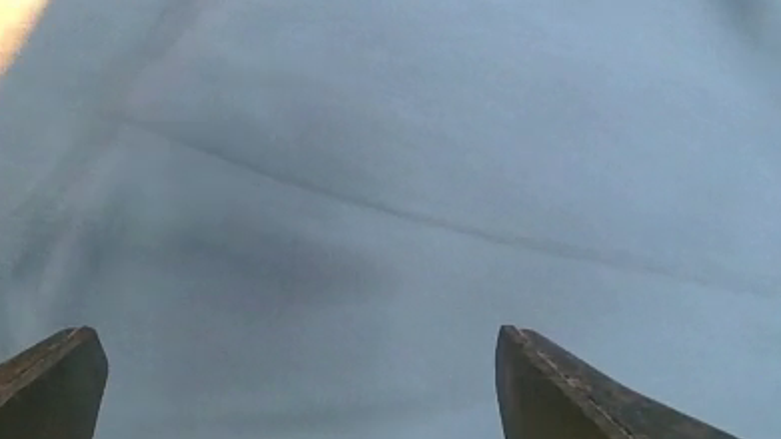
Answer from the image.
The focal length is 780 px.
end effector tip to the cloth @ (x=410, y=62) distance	86mm
